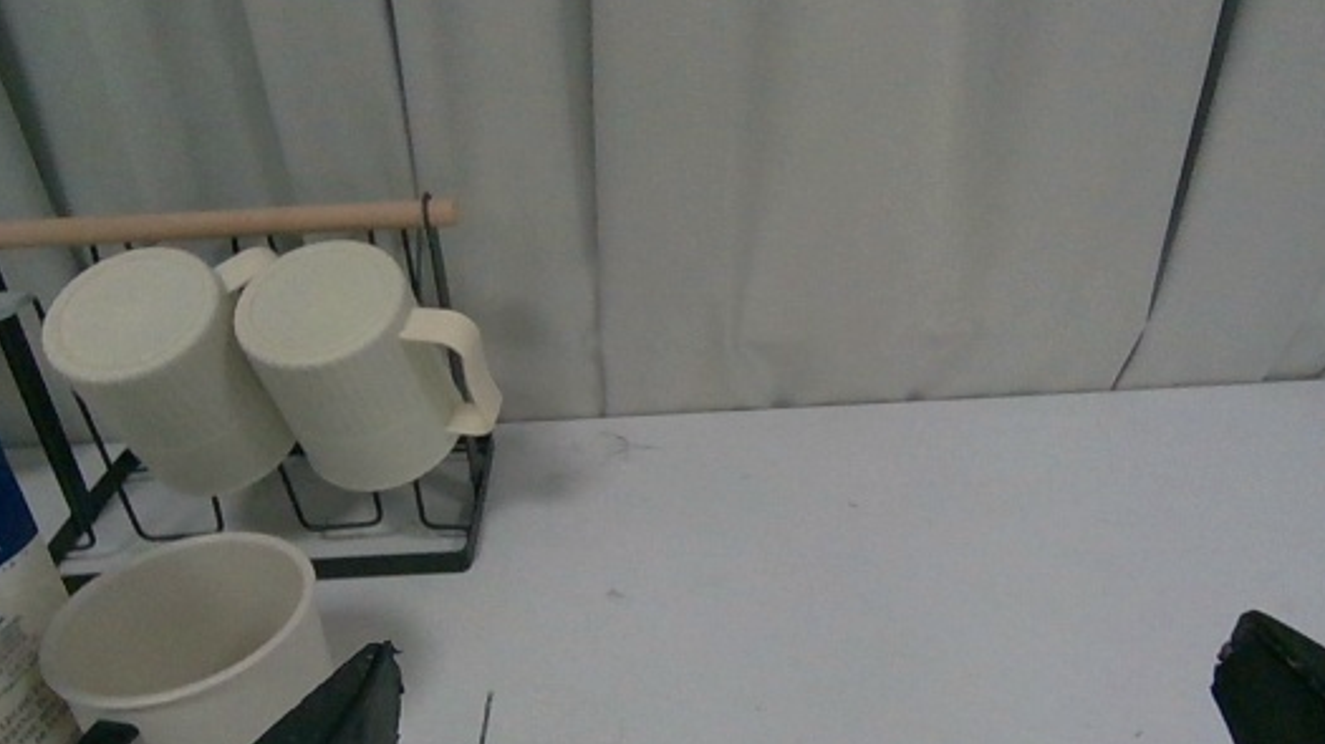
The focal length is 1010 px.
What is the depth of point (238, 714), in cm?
34.7
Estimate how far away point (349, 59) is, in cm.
49.4
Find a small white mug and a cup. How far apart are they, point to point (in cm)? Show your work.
Small white mug: pixel (195, 644), depth ≈ 41.8 cm
Cup: pixel (336, 336), depth ≈ 42.0 cm
Difference in the image plane ≈ 14.2 cm
Depth difference = 42.0 − 41.8 = 0.2 cm
Distance = √(difference in the image plane² + depth difference²) = √(14.2² + 0.2²) = 14.2 cm
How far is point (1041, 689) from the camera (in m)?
0.44
